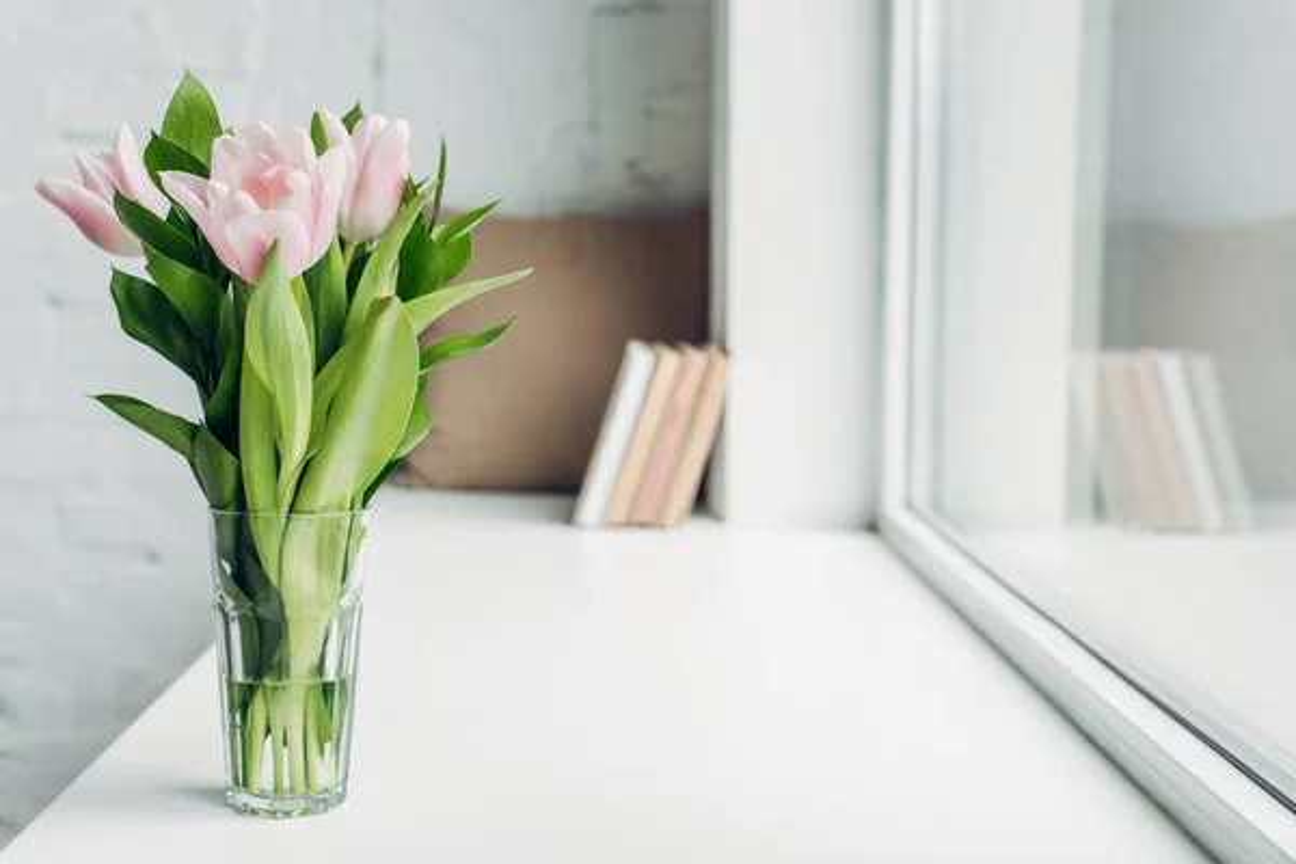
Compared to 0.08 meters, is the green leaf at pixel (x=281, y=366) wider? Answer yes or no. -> no
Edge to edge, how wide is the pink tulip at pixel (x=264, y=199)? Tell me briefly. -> Somewhere near 0.08 meters.
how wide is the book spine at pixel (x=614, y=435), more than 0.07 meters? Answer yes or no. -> no
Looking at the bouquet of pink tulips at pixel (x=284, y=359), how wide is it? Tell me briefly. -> Something like 0.21 meters.
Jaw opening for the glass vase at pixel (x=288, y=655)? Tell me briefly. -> Best guess: 0.07 meters.
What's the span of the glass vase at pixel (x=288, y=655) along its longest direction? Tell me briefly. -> around 0.16 meters
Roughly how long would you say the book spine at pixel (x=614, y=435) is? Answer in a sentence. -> It's 0.18 meters long.
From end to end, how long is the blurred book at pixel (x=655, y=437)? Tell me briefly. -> About 0.18 meters, I think.
